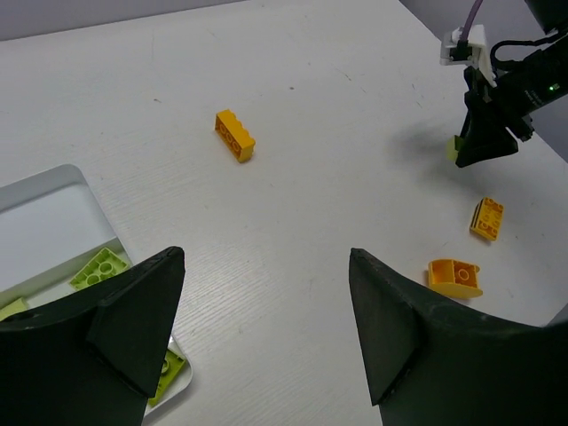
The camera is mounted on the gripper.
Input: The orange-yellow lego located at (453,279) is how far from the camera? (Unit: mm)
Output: 403
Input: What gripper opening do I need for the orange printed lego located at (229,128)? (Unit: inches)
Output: 1.3
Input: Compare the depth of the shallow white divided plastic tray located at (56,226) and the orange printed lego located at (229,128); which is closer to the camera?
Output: shallow white divided plastic tray
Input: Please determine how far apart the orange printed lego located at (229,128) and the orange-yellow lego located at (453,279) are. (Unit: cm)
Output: 32.8
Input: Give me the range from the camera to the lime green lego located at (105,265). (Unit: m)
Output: 0.342
